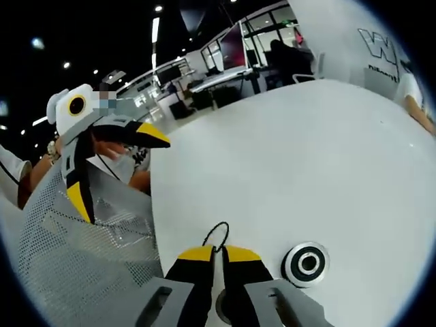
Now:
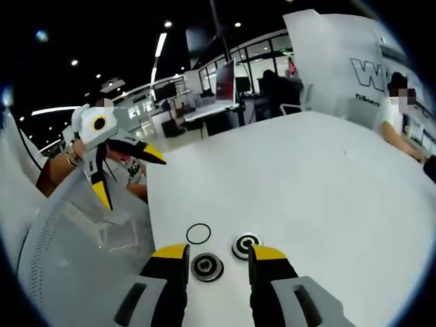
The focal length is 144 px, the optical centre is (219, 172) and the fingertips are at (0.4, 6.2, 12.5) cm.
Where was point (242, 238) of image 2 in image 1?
[301, 253]
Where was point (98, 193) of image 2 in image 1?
[73, 199]
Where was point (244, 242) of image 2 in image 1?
[304, 259]
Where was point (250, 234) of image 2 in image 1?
[311, 246]
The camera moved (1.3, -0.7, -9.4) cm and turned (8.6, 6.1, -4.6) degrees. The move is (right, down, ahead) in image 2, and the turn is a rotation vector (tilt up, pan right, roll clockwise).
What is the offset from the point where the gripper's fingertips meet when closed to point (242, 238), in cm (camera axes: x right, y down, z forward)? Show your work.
Same point in image 1: (301, 253)
Lens distortion: too large to triangulate
Estimated depth: about 18.5 cm
Right of the camera: about 3.1 cm
Down from the camera: about 9.2 cm
Offset = (right, down, depth) - fingertips = (3.1, 9.2, 18.5) - (0.4, 6.2, 12.5) = (2.7, 3.0, 6.0) cm
Between the fingers? no
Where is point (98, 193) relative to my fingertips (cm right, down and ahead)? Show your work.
Same point in image 1: (73, 199)
Lens distortion: too large to triangulate
Estimated depth: about 16.0 cm
Right of the camera: about -18.4 cm
Down from the camera: about 3.1 cm
Offset = (right, down, depth) - fingertips = (-18.4, 3.1, 16.0) - (0.4, 6.2, 12.5) = (-18.8, -3.1, 3.5) cm
Between the fingers? no
